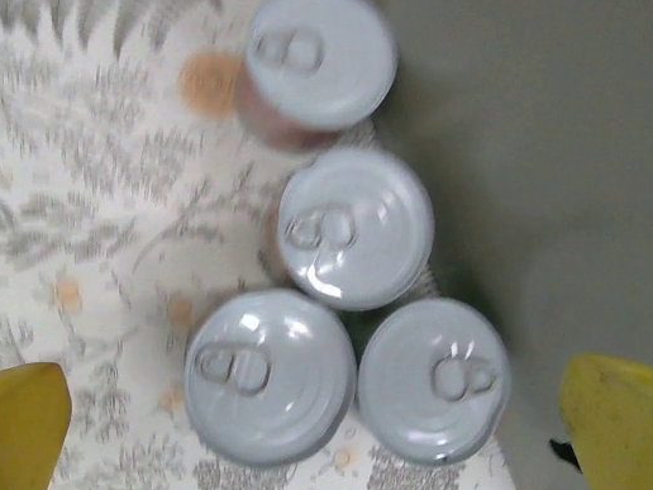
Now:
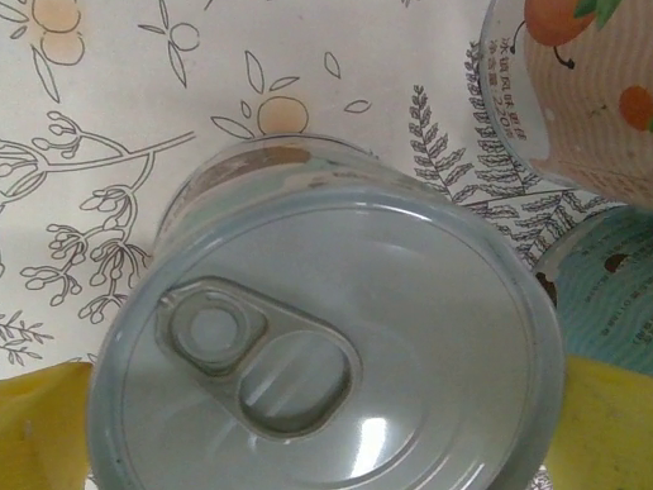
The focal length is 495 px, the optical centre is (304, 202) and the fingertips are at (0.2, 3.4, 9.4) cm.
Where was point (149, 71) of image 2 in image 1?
[113, 306]
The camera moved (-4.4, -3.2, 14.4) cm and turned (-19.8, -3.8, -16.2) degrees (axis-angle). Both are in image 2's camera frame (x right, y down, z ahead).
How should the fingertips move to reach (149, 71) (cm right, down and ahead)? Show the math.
Match in image 1: (113, 306)
Lens distortion: small, but there's too little parallax to triangulate reliably
Estimated depth ≈ 11.8 cm
Right of the camera = (x - centre x) * depth / focal length = (149 - 304) * 11.8 / 495 = -3.7 cm
Down from the camera = (y - centre y) * depth / focal length = (71 - 202) * 11.8 / 495 = -3.1 cm
From the fingertips = (right, down, depth) - fingertips = (-3.7, -3.1, 11.8) - (0.2, 3.4, 9.4) = (-3.9, -6.5, 2.4) cm
Between the fingers? no
